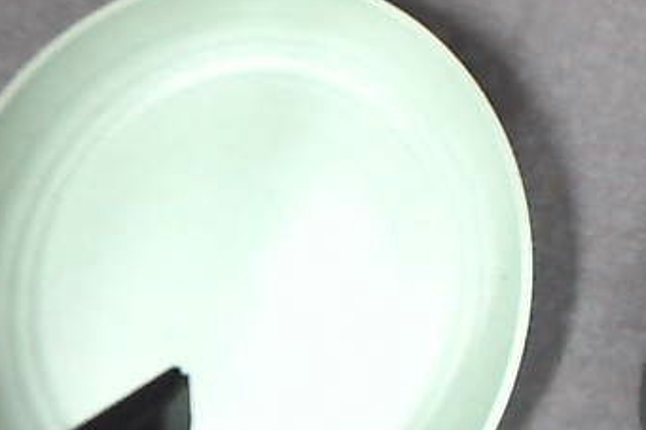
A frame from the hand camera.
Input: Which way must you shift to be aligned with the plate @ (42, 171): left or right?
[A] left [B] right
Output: [A] left
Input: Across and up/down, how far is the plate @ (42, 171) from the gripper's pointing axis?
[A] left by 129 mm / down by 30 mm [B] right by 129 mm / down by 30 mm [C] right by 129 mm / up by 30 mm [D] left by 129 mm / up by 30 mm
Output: [A] left by 129 mm / down by 30 mm
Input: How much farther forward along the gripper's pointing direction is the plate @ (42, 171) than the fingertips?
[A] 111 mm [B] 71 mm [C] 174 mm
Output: [C] 174 mm
